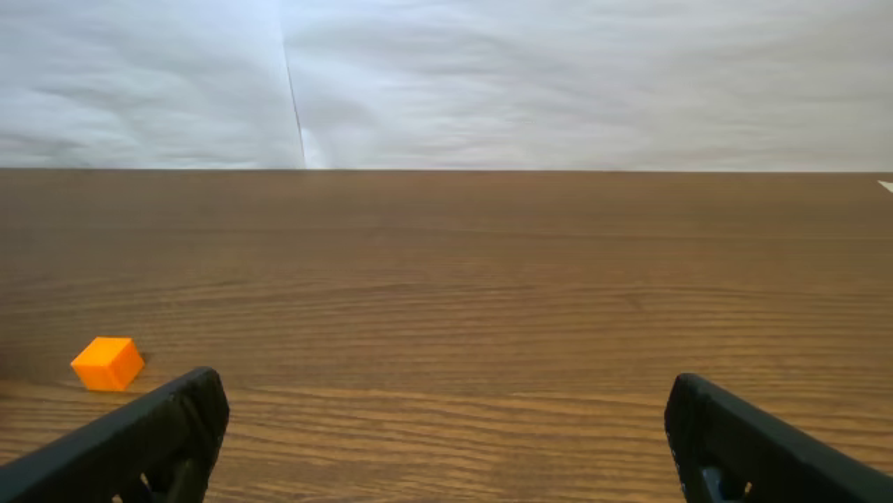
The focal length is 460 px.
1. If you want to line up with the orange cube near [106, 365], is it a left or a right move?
left
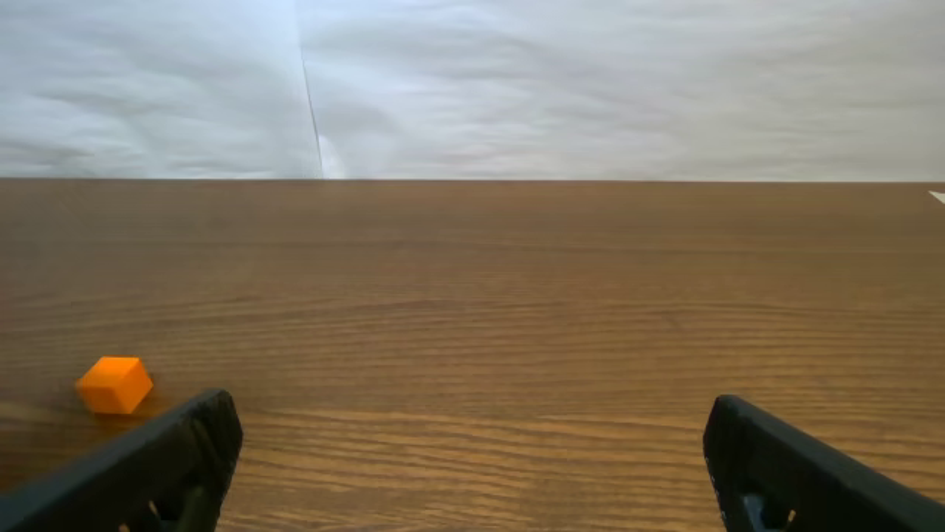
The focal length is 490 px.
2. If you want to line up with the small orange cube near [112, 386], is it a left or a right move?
left
